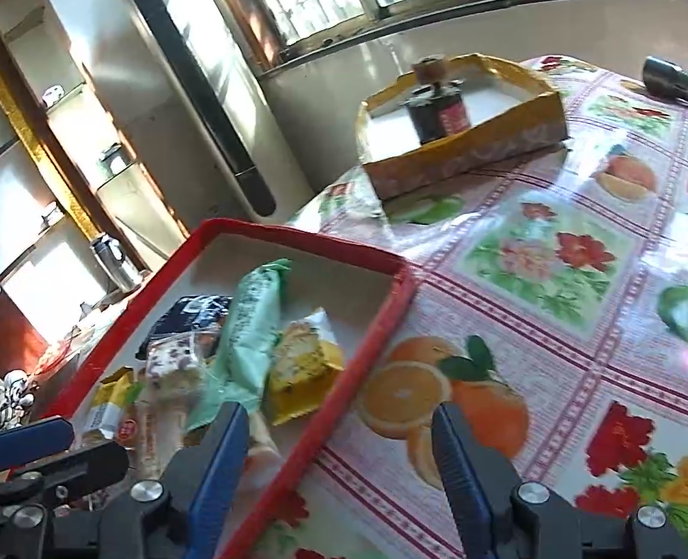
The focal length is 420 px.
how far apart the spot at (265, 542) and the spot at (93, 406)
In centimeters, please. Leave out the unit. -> 17.1
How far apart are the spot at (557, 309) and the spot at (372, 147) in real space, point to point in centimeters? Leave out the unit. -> 32.3
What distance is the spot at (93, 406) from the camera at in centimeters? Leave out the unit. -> 25.8
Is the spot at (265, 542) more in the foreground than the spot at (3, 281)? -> Yes
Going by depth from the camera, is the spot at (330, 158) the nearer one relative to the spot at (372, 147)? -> No
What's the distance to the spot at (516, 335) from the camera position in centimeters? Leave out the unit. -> 21.7
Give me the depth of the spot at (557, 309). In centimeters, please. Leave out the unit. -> 22.1
